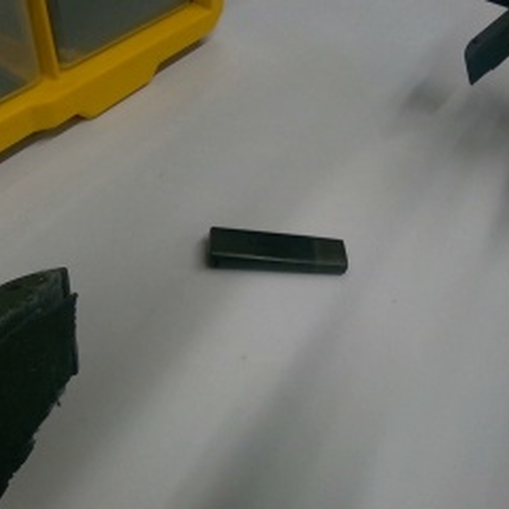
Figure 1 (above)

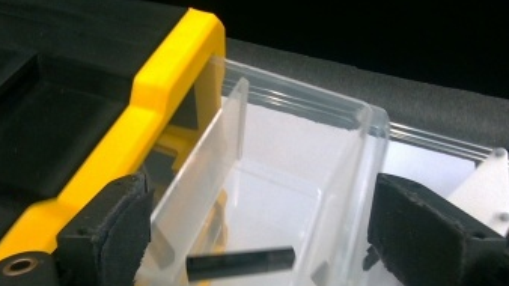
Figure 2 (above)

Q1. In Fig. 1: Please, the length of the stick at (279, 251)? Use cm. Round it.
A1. 6 centimeters

